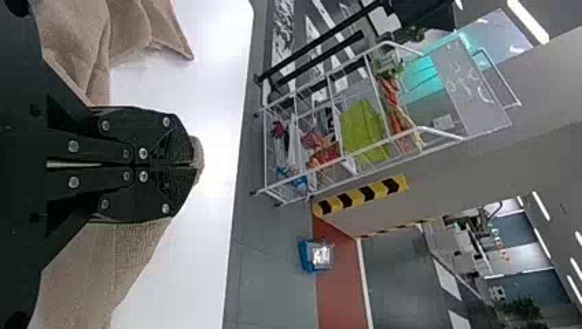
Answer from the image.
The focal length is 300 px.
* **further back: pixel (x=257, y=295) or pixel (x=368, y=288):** pixel (x=368, y=288)
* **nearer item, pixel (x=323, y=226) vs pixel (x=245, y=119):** pixel (x=245, y=119)
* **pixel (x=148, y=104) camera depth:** 0.48 m
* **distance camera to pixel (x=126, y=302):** 0.35 m
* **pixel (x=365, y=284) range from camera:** 2.87 m
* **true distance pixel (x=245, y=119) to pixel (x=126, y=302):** 1.86 m
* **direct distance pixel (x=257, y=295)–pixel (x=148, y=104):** 1.40 m
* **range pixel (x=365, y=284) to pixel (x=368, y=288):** 0.07 m
